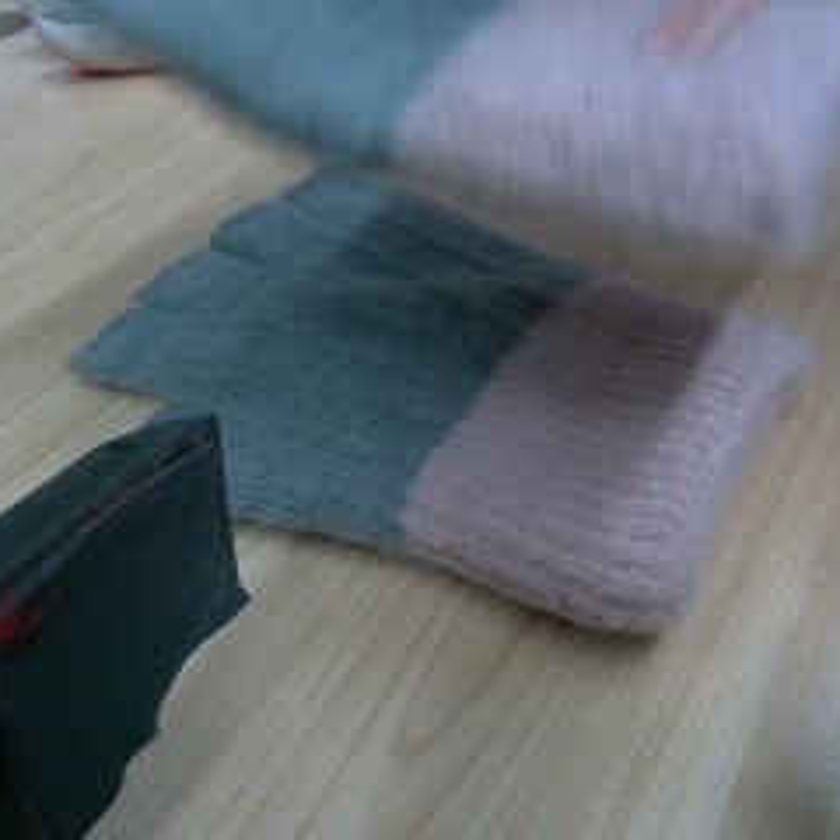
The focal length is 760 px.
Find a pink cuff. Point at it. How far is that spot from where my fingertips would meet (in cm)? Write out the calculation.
Where the fingertips would meet: pixel (596, 471), depth ≈ 11.4 cm
Pink cuff: pixel (589, 460), depth ≈ 14.5 cm
Ahead = object depth - fingertip depth = 14.5 - 11.4 = 3.1 cm
Right of the fingertips ≈ 0.1 cm
Down from the fingertips ≈ 0.0 cm
Distance = √(ahead² + right² + down²) = √(3.1² + 0.1² + 0.0²) = 3.1 cm
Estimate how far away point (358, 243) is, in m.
0.20
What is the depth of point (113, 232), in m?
0.23
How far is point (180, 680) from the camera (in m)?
0.13
